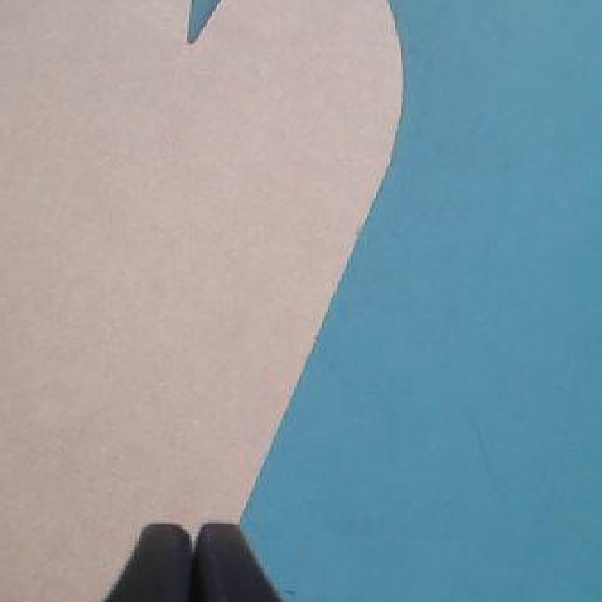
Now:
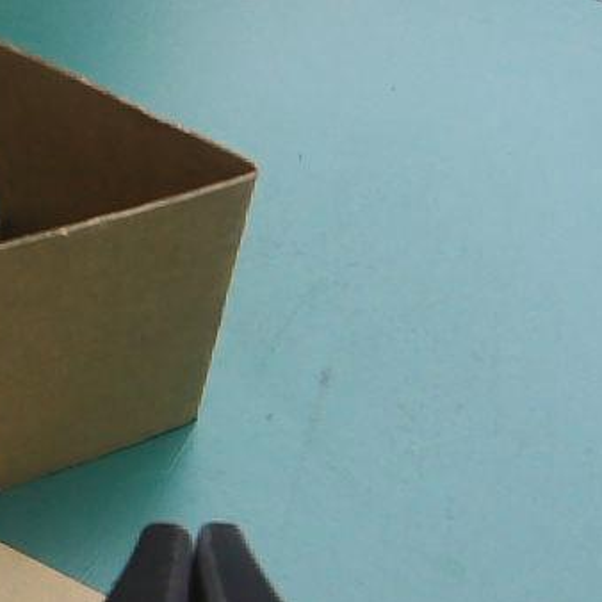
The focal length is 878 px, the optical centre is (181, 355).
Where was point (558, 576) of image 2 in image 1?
[446, 288]
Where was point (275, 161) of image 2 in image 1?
out of view
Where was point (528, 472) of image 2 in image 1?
[438, 181]
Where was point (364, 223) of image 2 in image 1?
out of view
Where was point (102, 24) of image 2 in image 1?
out of view
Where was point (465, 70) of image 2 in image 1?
out of view
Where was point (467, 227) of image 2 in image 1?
out of view
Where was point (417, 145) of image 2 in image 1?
out of view
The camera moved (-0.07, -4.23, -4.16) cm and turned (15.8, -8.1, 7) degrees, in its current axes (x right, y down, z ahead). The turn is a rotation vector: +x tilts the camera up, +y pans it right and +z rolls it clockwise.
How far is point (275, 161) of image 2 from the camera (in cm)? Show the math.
Match in image 1: out of view, so can't triangulate
Estimated depth ≈ 50.3 cm
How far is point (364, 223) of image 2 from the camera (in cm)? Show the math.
Match in image 1: out of view, so can't triangulate
Estimated depth ≈ 48.6 cm
